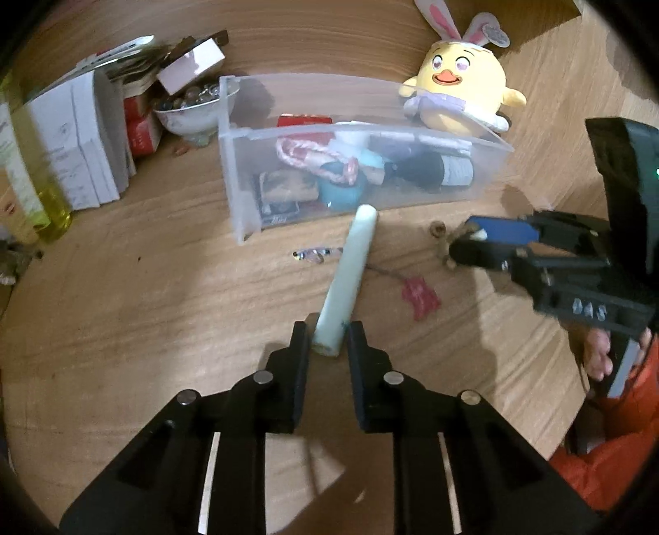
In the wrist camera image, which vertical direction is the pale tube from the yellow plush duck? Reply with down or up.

down

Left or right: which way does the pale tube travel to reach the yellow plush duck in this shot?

right

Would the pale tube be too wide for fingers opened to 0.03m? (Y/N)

N

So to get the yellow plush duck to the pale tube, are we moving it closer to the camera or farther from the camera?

closer

